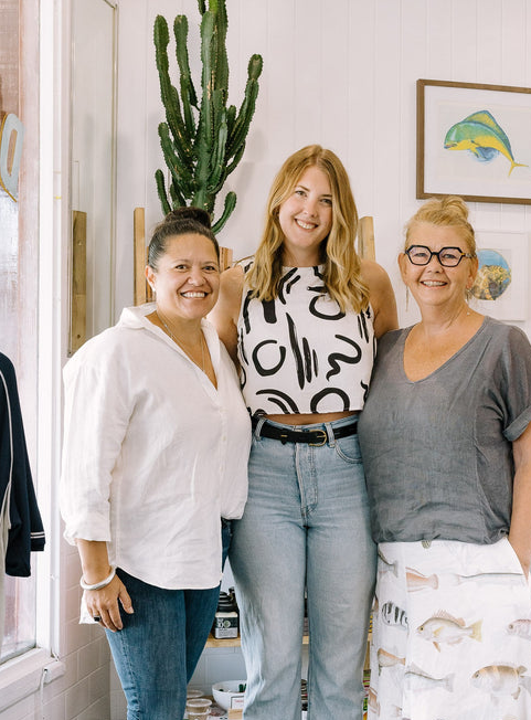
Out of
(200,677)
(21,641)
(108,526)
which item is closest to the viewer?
(108,526)

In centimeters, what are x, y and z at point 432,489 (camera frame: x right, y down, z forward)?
(36, 28, 186)

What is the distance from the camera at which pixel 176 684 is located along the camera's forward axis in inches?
72.1

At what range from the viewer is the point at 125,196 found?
3.23m

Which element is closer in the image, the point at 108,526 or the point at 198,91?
the point at 108,526

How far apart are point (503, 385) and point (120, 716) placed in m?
2.01

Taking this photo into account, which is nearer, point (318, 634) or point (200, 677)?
point (318, 634)

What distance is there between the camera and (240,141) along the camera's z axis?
300cm

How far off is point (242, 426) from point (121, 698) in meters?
1.59

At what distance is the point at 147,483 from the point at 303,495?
1.26 feet

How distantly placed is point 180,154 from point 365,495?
1.51 metres

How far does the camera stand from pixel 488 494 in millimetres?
1849

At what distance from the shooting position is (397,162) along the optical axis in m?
3.32

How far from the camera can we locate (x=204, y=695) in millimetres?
2946

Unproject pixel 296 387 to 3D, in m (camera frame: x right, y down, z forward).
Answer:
(0.07, 0.06, 2.00)

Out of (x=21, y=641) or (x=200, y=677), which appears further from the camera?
(x=200, y=677)

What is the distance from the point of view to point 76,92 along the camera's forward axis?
2933 millimetres

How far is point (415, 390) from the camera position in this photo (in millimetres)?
1902

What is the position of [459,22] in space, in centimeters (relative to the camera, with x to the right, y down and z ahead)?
(74, -127, 336)

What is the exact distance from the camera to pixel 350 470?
78.6 inches

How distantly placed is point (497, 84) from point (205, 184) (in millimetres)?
1251

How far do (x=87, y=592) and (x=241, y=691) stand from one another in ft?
4.31

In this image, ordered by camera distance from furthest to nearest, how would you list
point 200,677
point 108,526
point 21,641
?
point 200,677 > point 21,641 > point 108,526
